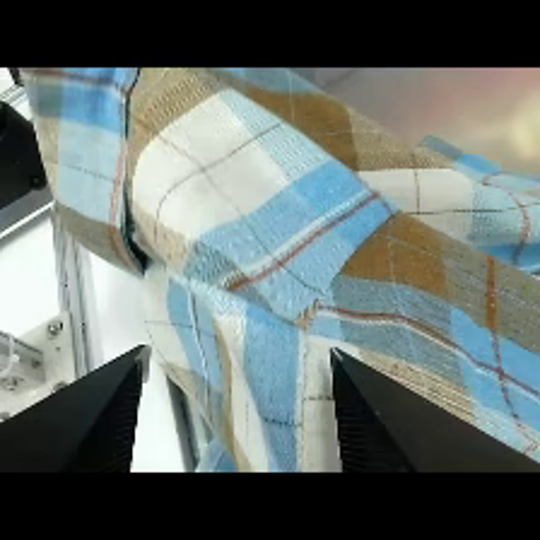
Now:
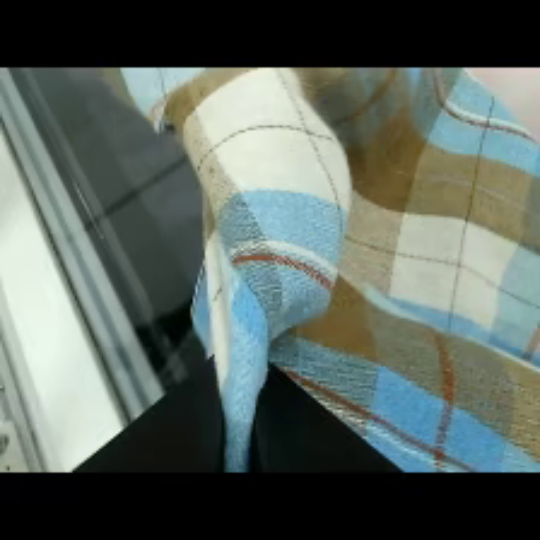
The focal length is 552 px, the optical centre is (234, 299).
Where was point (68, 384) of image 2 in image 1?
[120, 285]
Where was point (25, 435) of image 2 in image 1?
[77, 324]
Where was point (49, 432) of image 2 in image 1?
[98, 323]
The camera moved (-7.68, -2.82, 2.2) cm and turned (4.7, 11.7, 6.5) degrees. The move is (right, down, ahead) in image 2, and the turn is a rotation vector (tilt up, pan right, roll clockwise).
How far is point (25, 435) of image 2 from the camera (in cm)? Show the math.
Same point in image 1: (77, 324)
Lens distortion: small
With the camera's turn undone = (77, 324) rotated by (-4.7, -11.7, -6.5) degrees = (-49, 400)
Disparity in x = -49 - 25 = -74 px
Pixels from centre = -49 - 234 = -283 px
Depth = (focal length * move right - pixels from centre * move ahead) / disparity = (552 * (-7.68) - (-283) * 2.2) / (-74) = (-4239.36 - (-622.6)) / (-74) = -3616.76 / (-74) = 48.9 cm
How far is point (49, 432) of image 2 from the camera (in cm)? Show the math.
Same point in image 1: (98, 323)
Lens distortion: small
With the camera's turn undone = (98, 323) rotated by (-4.7, -11.7, -6.5) degrees = (-25, 396)
Disparity in x = -25 - 49 = -74 px
Pixels from centre = -25 - 234 = -259 px
Depth = (focal length * move right - pixels from centre * move ahead) / disparity = (552 * (-7.68) - (-259) * 2.2) / (-74) = (-4239.36 - (-569.8)) / (-74) = -3669.56 / (-74) = 49.6 cm
